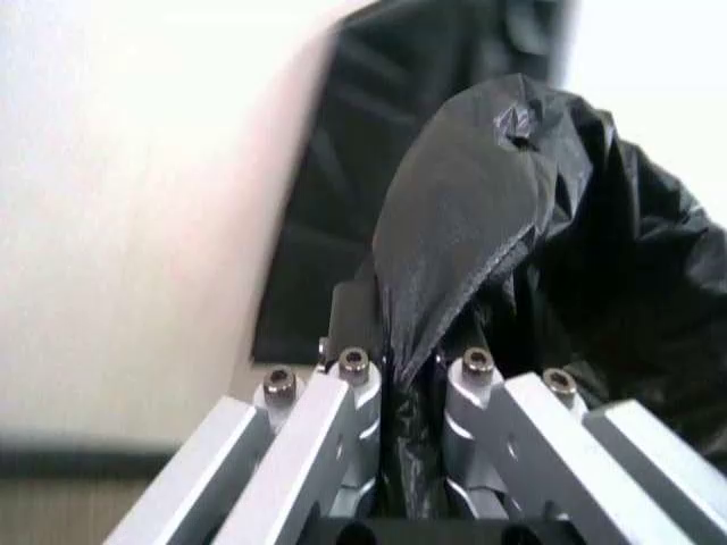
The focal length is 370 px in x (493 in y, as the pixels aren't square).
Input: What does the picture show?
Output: A metal gripper is holding crumpled black plastic, with more black material and a pale surface blurred behind it.
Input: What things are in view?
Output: Gripper jaws, bolts, black plastic, pale surface
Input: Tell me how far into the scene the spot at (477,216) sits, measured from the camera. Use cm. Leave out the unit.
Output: 10.2
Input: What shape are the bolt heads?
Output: The bolt heads are round, with a socket in the middle.
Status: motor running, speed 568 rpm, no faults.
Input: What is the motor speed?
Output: The motor speed is 568 rpm.
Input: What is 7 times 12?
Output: 7 times 12 is 84.
